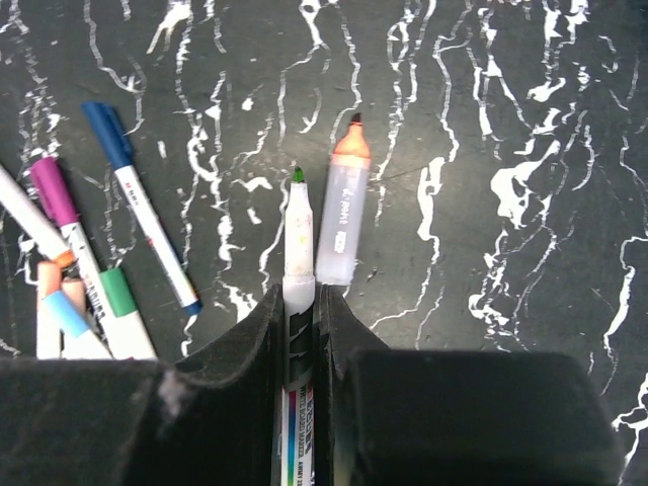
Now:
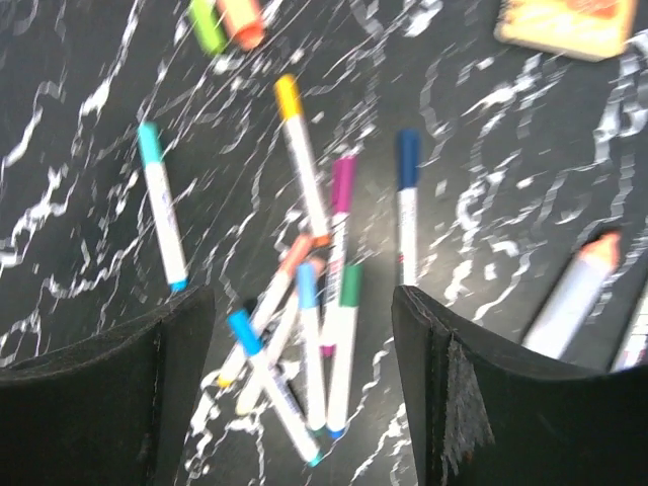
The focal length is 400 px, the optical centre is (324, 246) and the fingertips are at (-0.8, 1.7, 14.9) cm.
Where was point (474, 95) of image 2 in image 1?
[150, 23]
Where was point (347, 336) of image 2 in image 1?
[141, 343]
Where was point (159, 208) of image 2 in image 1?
out of view
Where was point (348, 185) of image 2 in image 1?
[58, 191]
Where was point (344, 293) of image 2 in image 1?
[113, 302]
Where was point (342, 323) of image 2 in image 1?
[128, 333]
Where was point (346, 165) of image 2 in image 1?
[43, 171]
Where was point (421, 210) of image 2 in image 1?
[152, 181]
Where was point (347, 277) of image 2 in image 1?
[107, 286]
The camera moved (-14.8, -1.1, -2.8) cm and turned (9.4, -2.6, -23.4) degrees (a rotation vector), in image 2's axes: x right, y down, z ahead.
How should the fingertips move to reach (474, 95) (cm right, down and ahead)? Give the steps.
In image 1: (150, 23)
Lens distortion: small
With the camera's turn undone = (150, 23) rotated by (-9.4, 2.6, 23.4) degrees = (264, 62)
Shift in x = 264 - 474 = -210 px
Pixels from centre = 264 - 324 = -60 px
Depth = (focal length * move right - pixels from centre * move ahead) / shift = (400 * (-14.8) - (-60) * (-2.8)) / (-210) = (-5920 - 168) / (-210) = -6088 / (-210) = 29.0 cm
Right of the camera ≈ 11.0 cm
Down from the camera ≈ -11.1 cm
Offset = (right, down, depth) - fingertips = (11.0, -11.1, 29.0) - (-0.8, 1.7, 14.9) = (11.8, -12.8, 14.1) cm
Would the fingertips close on that exact spot? no
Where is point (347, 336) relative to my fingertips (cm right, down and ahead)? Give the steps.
In image 1: (141, 343)
Lens distortion: small
With the camera's turn undone = (141, 343) rotated by (-9.4, 2.6, 23.4) degrees = (119, 331)
Shift in x = 119 - 347 = -228 px
Pixels from centre = 119 - 324 = -205 px
Depth = (focal length * move right - pixels from centre * move ahead) / shift = (400 * (-14.8) - (-205) * (-2.8)) / (-228) = (-5920 - 574) / (-228) = -6494 / (-228) = 28.5 cm
Right of the camera = (x - centre x) * depth / focal length = (347 - 324) * 28.5 / 400 = 1.6 cm
Down from the camera = (y - centre y) * depth / focal length = (336 - 246) * 28.5 / 400 = 6.4 cm
Offset = (right, down, depth) - fingertips = (1.6, 6.4, 28.5) - (-0.8, 1.7, 14.9) = (2.4, 4.7, 13.6) cm
Would the fingertips close on that exact spot? no
